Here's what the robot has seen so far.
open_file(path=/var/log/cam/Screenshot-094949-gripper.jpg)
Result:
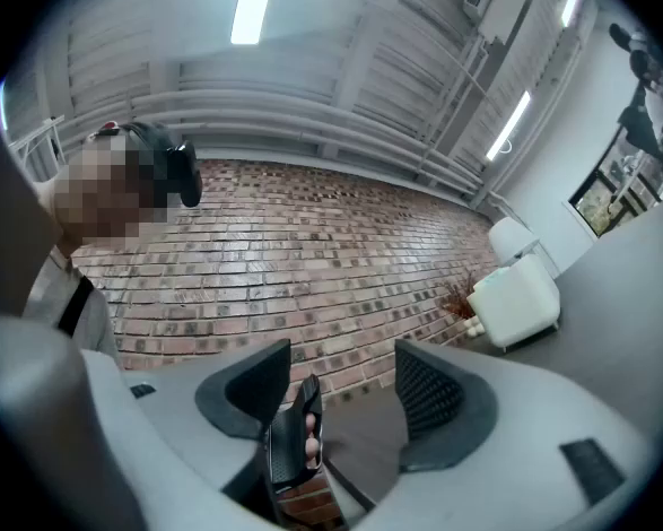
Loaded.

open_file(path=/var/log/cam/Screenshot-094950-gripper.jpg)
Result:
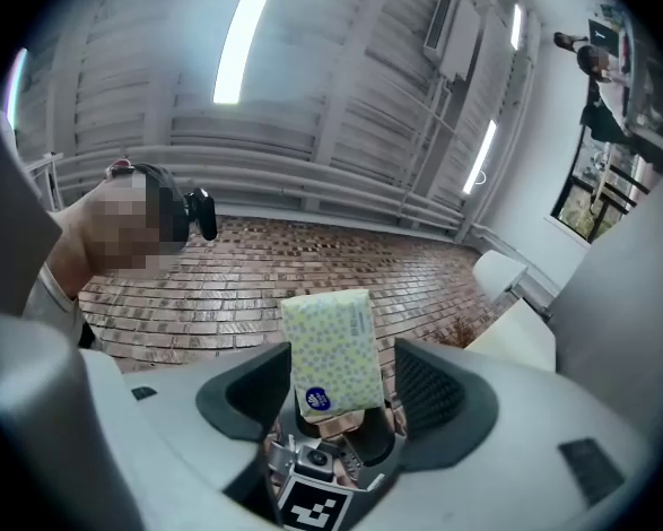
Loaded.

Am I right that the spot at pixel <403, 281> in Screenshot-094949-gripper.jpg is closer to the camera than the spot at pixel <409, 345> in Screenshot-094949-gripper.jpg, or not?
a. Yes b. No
b
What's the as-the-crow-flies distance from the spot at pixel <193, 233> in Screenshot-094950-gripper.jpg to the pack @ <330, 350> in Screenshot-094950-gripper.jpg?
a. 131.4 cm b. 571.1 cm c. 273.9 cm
a
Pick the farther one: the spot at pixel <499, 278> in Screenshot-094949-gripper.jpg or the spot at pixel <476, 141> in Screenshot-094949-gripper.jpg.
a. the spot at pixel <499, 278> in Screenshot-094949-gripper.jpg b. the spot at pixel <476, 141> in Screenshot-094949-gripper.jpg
b
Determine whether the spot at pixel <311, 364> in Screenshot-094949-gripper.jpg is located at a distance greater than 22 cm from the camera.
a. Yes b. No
a
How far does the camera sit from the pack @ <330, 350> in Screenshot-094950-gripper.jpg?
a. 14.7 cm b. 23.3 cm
a
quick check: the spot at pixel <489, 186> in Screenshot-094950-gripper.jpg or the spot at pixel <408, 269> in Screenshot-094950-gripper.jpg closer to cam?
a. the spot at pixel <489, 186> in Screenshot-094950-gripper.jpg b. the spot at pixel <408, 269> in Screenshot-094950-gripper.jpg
b
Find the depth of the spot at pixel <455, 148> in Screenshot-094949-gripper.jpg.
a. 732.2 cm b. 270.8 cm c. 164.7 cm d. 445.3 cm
c
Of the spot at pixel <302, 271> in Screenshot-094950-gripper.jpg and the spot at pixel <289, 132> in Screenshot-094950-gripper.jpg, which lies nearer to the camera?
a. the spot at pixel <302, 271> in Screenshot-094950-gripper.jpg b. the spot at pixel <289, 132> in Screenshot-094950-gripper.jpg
a
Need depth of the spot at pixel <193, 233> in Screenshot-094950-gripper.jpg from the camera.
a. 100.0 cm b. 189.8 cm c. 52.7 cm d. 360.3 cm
a
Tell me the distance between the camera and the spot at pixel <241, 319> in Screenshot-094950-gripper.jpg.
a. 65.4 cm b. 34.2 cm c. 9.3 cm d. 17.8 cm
a
